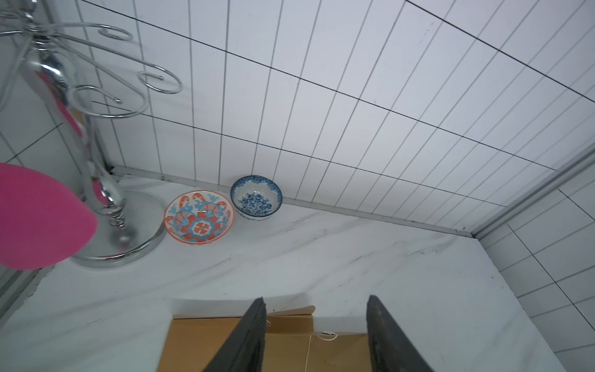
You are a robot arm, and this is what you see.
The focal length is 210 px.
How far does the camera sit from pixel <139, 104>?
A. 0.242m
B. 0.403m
B.
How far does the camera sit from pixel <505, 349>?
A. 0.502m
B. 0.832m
A.
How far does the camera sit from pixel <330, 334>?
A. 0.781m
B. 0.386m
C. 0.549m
B.
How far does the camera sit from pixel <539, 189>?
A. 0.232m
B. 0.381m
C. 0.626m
C.
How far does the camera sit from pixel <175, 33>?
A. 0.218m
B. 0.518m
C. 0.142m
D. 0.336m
D.
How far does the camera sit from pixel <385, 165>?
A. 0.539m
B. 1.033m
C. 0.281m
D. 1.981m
A.
